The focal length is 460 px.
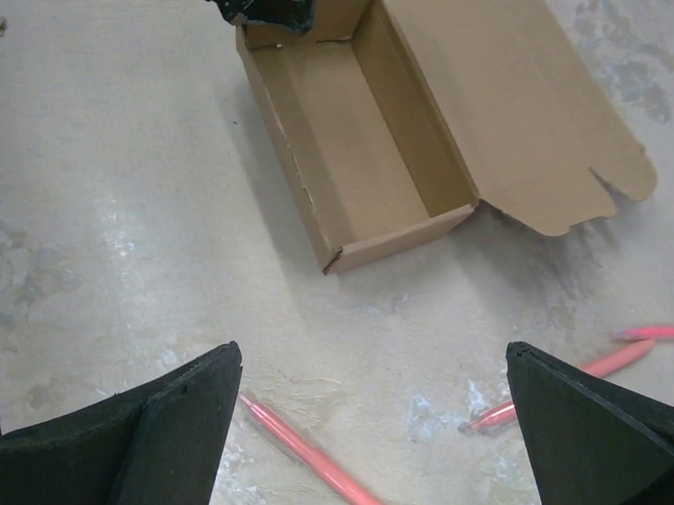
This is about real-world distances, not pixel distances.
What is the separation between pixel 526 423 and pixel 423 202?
0.726ft

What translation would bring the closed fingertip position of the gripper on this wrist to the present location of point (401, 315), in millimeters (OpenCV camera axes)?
(32, 15, 162)

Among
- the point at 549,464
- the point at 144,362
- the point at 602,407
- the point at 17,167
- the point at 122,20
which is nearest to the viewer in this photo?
the point at 602,407

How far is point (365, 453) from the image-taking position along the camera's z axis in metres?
0.287

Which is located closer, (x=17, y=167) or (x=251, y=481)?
(x=251, y=481)

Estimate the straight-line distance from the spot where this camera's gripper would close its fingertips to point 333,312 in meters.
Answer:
0.164

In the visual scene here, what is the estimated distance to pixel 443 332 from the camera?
0.306 meters

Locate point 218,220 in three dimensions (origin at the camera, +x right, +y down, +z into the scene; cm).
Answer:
(-8.2, -2.2, 32.9)

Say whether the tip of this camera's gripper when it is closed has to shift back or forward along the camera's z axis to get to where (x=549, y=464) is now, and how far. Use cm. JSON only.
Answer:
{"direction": "back", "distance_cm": 4.0}

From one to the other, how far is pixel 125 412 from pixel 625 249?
0.344 metres

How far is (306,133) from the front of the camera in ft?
1.119

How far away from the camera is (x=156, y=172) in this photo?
1.111 feet

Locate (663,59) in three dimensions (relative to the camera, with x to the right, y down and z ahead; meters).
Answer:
(0.278, -0.165, 0.363)

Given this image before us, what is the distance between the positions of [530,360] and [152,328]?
0.842ft

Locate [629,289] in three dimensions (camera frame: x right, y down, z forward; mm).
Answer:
(212, 27, 312)

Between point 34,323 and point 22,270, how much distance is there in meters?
0.037

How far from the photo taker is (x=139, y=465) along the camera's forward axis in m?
0.088

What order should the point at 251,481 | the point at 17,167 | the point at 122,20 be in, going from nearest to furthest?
1. the point at 251,481
2. the point at 17,167
3. the point at 122,20

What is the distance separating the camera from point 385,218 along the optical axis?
326mm

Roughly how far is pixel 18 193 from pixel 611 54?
1.534 feet

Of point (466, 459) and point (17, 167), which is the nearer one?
point (466, 459)

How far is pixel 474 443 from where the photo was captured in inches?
11.29

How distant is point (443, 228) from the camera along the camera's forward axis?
303 mm

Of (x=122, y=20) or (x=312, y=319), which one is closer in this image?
(x=312, y=319)

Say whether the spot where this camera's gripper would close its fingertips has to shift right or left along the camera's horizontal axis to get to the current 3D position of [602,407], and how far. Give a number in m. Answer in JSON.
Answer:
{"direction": "right", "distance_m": 0.038}

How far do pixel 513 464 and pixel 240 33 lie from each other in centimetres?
33.7

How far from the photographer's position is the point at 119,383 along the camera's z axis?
0.987 ft
